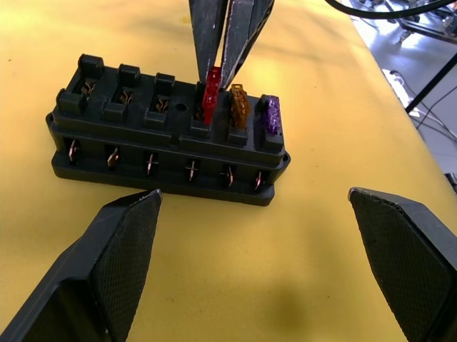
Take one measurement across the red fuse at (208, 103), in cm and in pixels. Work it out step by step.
Actual size ≈ 2.1 cm
Edges: (205, 123), (216, 67)
Size in pixels = sqrt((216 - 205)^2 + (123 - 67)^2) = 57 px
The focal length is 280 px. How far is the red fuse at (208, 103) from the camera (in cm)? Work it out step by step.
Distance from the camera = focal length * actual size / size in pixels = 280 * 2.1 / 57 = 10.3 cm
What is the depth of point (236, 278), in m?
0.103
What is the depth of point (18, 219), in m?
0.099
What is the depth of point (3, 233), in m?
0.095
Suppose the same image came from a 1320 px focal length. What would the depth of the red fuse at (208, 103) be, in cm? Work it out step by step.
Distance from the camera = focal length * actual size / size in pixels = 1320 * 2.1 / 57 = 48.6 cm
